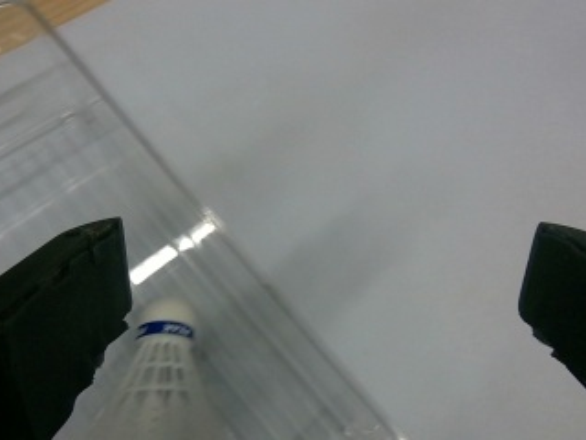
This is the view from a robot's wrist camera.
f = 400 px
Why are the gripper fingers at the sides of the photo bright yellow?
They aren't yellow; the gripper fingers are black or very dark.
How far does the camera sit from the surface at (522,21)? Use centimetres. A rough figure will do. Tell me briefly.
I'd estimate 31 cm.
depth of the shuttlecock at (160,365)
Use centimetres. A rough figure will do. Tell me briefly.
Approximately 19 cm.
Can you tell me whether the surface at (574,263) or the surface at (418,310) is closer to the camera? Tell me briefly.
The surface at (574,263), by the look of it.
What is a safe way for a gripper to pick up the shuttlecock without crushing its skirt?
Grip it gently by the rounded tip.
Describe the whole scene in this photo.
A clear plastic container rests on a plain, pale surface, with a white shuttlecock inside it near the bottom of the view. Two dark gripper fingers reach in from the left and right edges. A bit of wood-coloured surface shows in the top left corner.
